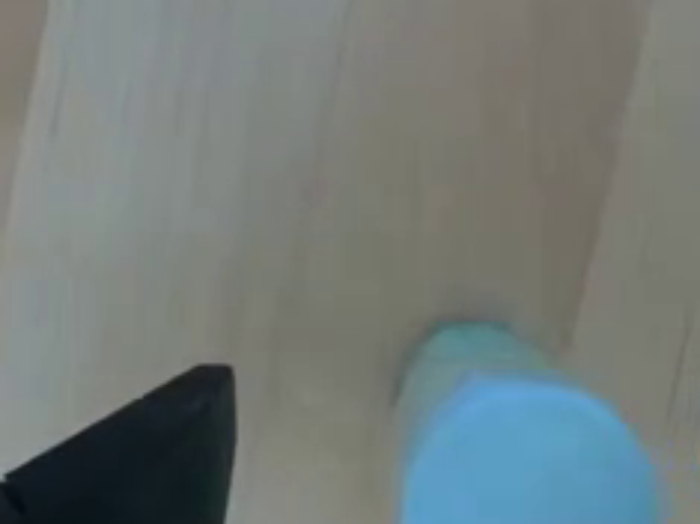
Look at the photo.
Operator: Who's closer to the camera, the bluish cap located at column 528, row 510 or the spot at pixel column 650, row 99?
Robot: bluish cap located at column 528, row 510
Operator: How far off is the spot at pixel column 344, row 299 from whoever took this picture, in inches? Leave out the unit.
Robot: 6.1
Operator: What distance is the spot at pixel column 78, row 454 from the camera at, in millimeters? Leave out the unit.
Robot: 83
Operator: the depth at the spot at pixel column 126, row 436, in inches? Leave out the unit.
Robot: 3.4
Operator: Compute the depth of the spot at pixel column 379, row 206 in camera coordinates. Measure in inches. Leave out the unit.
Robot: 6.1
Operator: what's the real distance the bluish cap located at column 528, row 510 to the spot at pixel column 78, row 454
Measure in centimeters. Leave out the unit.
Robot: 4.2
